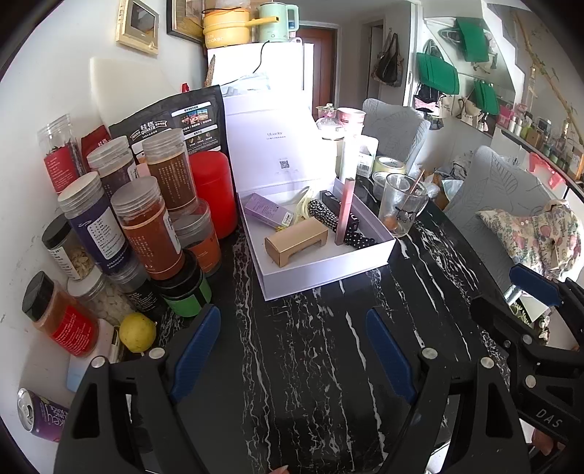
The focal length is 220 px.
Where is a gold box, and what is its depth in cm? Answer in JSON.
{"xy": [283, 244], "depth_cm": 35.2}
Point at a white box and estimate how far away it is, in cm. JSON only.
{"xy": [274, 142], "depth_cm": 47.0}
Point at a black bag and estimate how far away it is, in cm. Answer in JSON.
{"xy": [197, 112], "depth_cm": 36.3}
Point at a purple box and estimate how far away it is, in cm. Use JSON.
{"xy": [276, 216], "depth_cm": 42.7}
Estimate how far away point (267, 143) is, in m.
0.466
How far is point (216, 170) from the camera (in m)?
0.334
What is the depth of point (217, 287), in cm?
34.2
